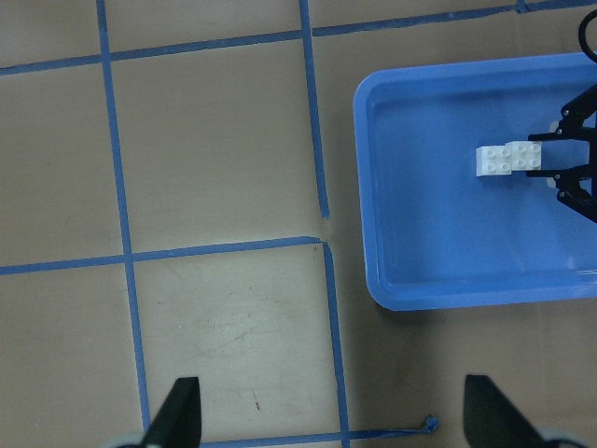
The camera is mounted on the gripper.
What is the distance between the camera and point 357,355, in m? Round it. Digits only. 0.51
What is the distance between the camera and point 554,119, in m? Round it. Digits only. 0.49
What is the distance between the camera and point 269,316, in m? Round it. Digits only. 0.52
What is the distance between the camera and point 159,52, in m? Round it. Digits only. 0.51
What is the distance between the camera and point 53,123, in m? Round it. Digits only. 0.52
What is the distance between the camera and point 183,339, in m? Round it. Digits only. 0.52
